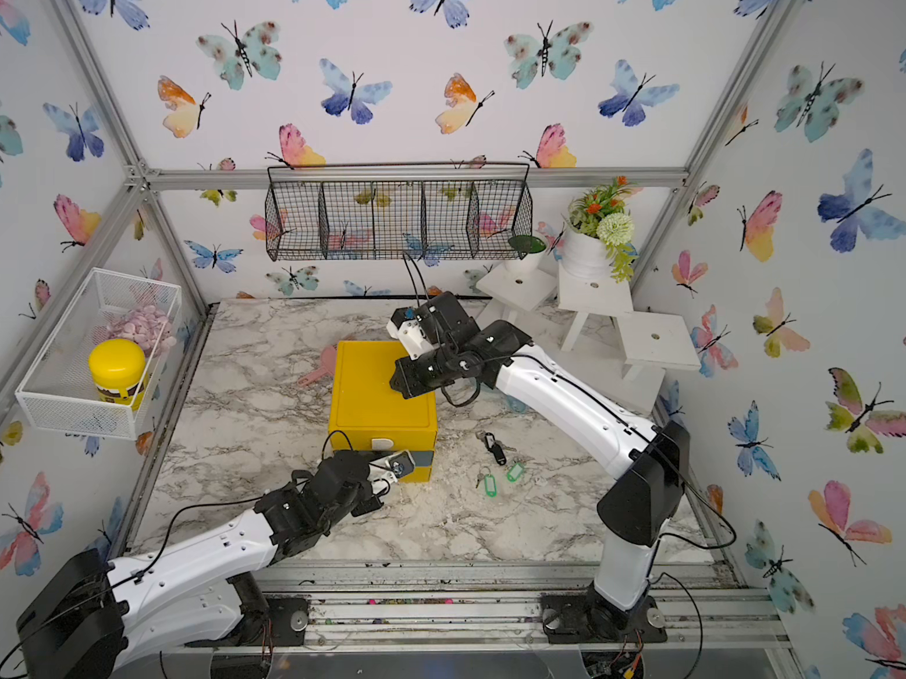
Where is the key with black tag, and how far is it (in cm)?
(498, 450), 96.0 cm
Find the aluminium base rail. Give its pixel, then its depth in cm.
(353, 607), 77.8 cm
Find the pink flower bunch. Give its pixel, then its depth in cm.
(148, 326), 70.4 cm
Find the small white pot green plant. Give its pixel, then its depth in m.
(526, 249), 1.036 m
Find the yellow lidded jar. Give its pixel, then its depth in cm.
(118, 368), 64.2 cm
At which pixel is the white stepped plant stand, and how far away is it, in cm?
(580, 297), 94.0 cm
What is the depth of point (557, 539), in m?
0.845
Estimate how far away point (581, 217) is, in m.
0.873
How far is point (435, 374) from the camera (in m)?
0.673
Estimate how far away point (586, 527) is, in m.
0.858
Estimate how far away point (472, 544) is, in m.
0.840
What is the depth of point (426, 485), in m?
0.910
